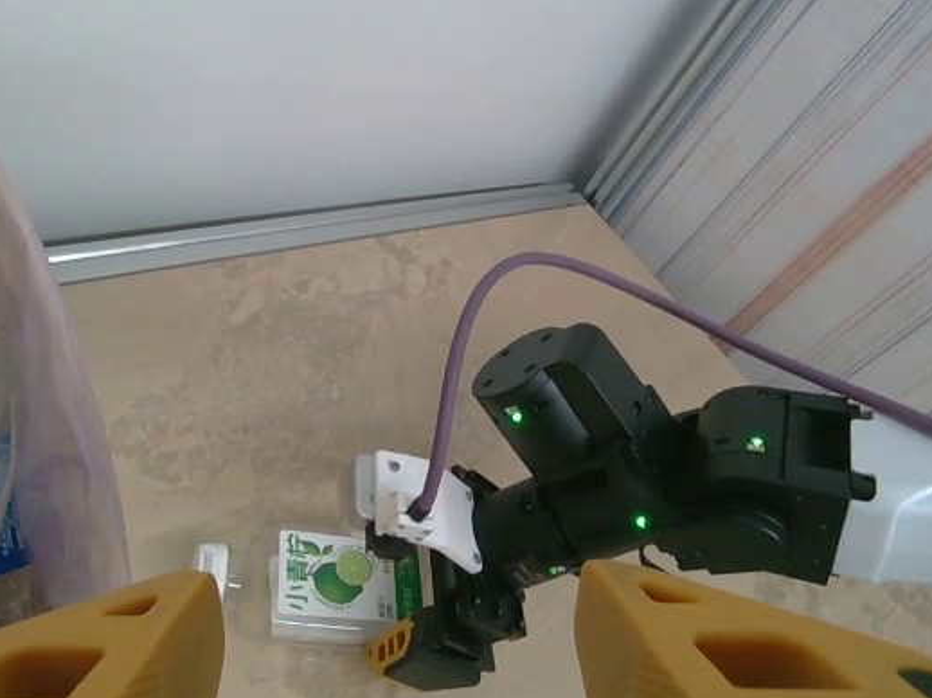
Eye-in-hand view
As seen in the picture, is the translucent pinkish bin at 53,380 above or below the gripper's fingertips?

Above.

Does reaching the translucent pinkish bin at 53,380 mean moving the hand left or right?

Left.

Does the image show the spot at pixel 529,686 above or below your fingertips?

Below.

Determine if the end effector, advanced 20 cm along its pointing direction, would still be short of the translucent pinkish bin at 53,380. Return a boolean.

False

